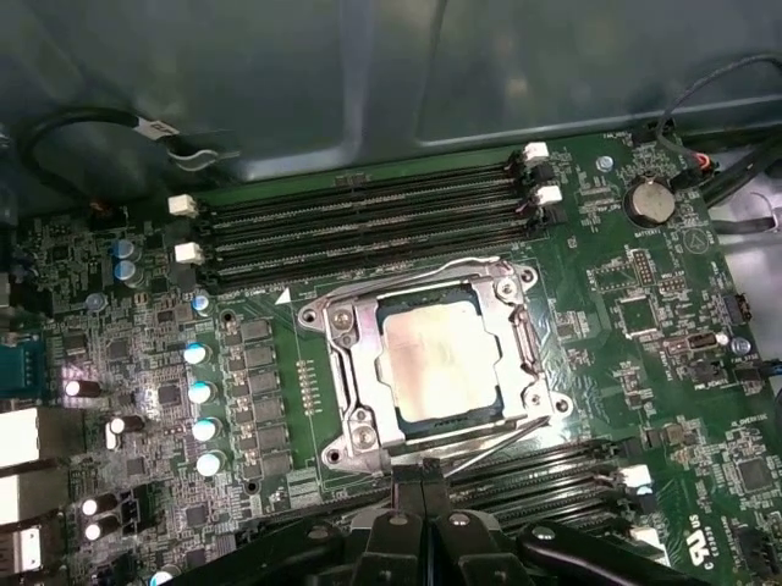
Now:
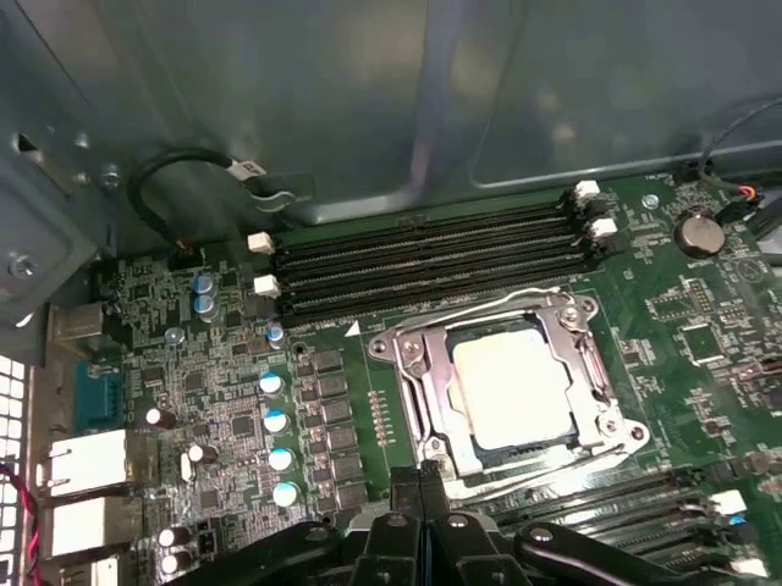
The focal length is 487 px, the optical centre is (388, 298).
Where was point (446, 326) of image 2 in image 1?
[378, 296]
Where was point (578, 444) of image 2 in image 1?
[502, 417]
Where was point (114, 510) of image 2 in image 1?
[36, 483]
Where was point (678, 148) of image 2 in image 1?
[640, 105]
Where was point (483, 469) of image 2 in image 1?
[406, 440]
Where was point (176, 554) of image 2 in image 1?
[99, 522]
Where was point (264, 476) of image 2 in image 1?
[190, 445]
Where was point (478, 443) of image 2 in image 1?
[402, 415]
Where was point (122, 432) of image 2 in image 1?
[34, 410]
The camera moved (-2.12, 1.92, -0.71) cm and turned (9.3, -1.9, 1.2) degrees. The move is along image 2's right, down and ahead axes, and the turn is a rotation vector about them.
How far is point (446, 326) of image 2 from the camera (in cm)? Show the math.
Match in image 1: (378, 296)
Lens distortion: small
Corrected for the turn = (378, 296) rotated by (-9.3, 1.9, -1.2) degrees = (395, 376)
Parallax in x = 395 - 446 = -51 px
Pixels from centre = 395 - 388 = 7 px
Depth = (focal length · move right - pixels from centre · move ahead) / parallax = (487 · (-2.12) - 7 · (-0.71)) / (-51) = (-1032.44 - (-4.97)) / (-51) = -1027.47 / (-51) = 20.1 cm
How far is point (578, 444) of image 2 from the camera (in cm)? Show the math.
Match in image 1: (502, 417)
Lens distortion: small
Corrected for the turn = (502, 417) rotated by (-9.3, 1.9, -1.2) degrees = (530, 504)
Parallax in y = 504 - 444 = 60 px
Pixels from centre = 504 - 298 = 206 px
Depth = (focal length · move down - pixels from centre · move ahead) / parallax = (487 · 1.92 - 206 · (-0.71)) / 60 = (935.04 - (-146.26)) / 60 = 1081.3 / 60 = 18.0 cm
